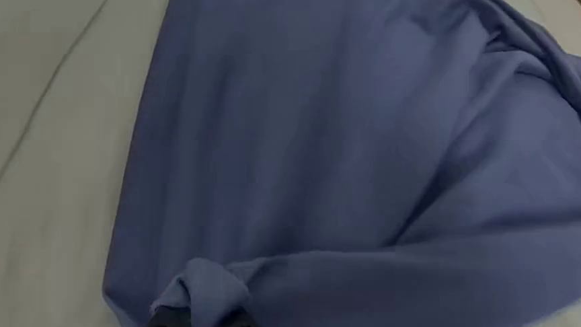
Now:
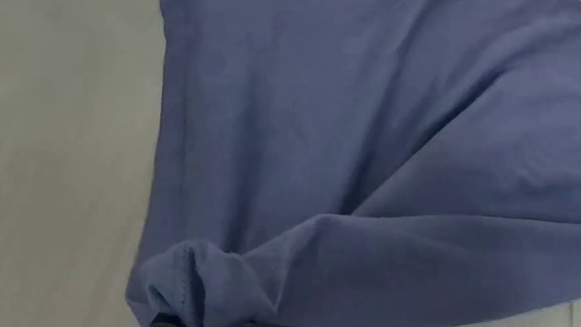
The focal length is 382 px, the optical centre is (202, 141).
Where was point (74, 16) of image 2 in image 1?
out of view
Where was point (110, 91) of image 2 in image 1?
out of view
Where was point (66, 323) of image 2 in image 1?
[35, 10]
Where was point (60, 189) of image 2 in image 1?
out of view
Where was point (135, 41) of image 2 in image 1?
out of view
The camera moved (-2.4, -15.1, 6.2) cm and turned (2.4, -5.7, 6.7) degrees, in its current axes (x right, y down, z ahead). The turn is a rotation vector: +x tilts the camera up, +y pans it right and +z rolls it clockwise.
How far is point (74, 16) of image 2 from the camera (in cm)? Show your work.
In image 1: out of view, so can't triangulate
Depth ≈ 30.9 cm
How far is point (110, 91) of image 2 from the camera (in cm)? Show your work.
In image 1: out of view, so can't triangulate
Depth ≈ 25.6 cm
